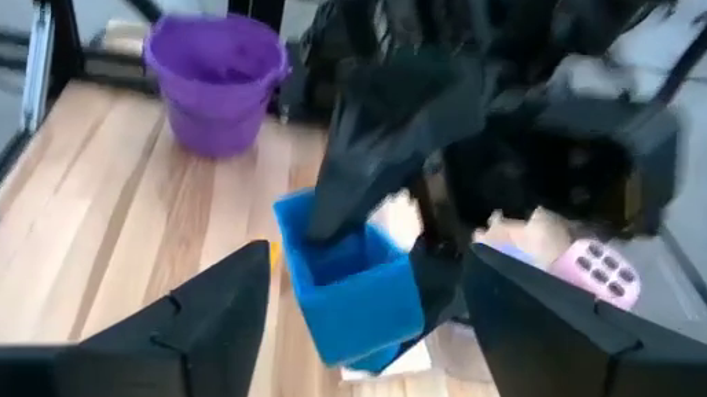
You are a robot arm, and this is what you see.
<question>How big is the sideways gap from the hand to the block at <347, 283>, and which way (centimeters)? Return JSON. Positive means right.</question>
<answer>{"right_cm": -0.5}</answer>
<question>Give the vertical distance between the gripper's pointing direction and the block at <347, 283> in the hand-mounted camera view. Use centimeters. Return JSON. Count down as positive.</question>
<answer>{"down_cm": 1.4}</answer>
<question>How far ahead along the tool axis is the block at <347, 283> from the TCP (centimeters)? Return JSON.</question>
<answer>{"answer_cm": 1.0}</answer>
